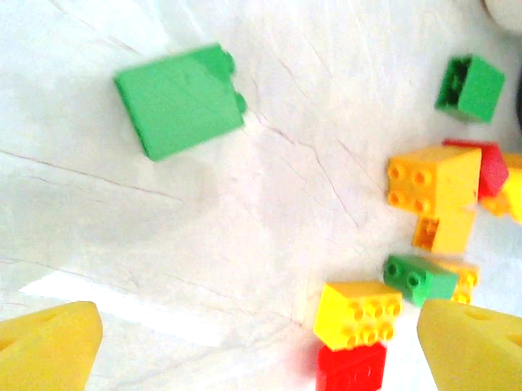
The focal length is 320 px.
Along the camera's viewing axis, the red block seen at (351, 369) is 18.1 cm out.
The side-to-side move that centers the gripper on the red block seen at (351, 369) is 5.3 cm right.
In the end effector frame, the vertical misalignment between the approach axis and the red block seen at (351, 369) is 9.6 cm down.
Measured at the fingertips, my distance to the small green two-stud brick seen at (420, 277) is 13.3 cm.
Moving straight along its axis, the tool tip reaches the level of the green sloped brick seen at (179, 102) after 4.7 cm.
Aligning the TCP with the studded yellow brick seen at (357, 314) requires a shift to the right.
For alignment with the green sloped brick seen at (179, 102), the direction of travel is left.
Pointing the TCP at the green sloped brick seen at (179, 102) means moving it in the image up.
